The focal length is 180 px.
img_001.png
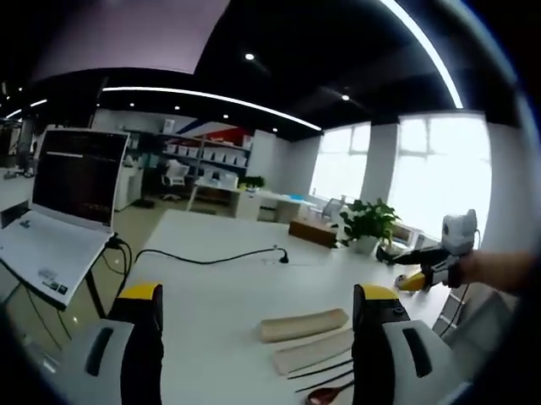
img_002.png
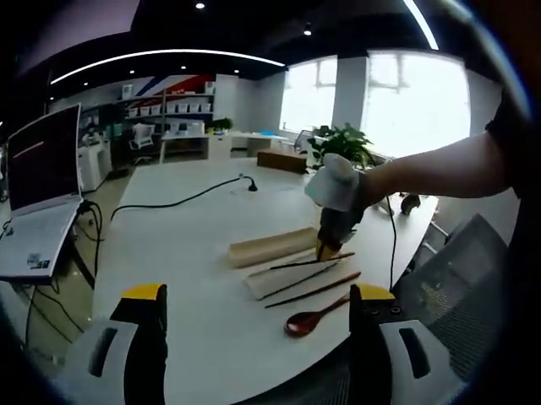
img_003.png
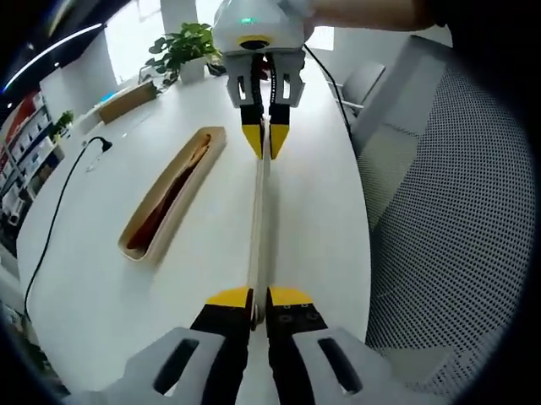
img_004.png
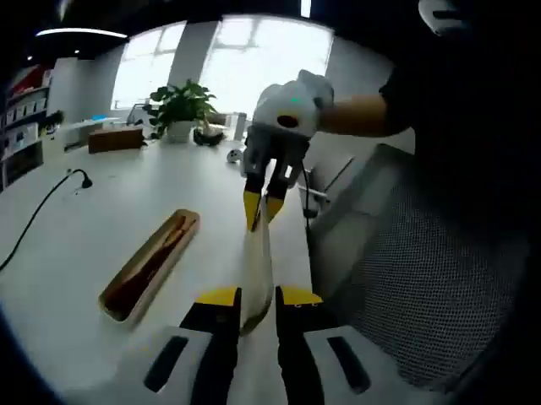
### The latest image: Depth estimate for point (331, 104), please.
0.17 m

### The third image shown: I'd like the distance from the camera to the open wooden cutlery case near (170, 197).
0.20 m

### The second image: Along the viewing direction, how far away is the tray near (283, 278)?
0.33 m

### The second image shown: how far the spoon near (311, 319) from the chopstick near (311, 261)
0.15 m

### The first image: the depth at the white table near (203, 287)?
0.43 m

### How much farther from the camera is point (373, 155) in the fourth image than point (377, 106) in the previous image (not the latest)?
0.08 m

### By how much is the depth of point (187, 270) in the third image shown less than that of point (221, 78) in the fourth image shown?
1.99 m

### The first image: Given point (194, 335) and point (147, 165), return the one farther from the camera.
point (147, 165)

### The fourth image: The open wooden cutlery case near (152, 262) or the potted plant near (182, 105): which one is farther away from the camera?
the potted plant

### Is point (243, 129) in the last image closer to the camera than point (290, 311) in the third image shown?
no

